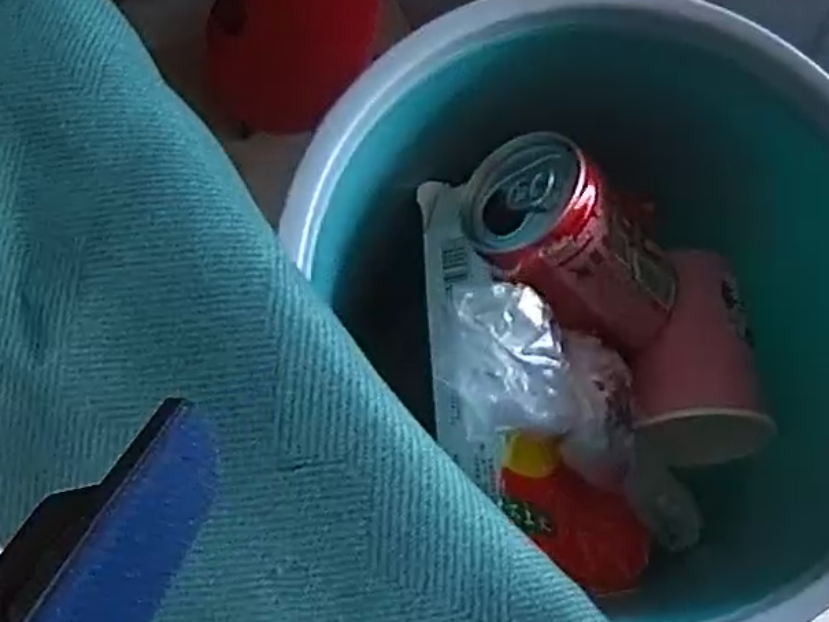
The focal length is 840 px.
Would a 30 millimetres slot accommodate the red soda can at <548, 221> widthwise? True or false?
False.

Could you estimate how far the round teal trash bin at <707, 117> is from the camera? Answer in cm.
34.6 centimetres.

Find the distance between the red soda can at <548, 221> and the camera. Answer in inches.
11.9 inches.

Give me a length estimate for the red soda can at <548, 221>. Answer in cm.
10.2 centimetres.

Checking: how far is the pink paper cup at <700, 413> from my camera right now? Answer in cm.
33.3 centimetres.

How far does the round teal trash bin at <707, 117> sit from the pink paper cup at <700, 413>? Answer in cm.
12.3 centimetres.

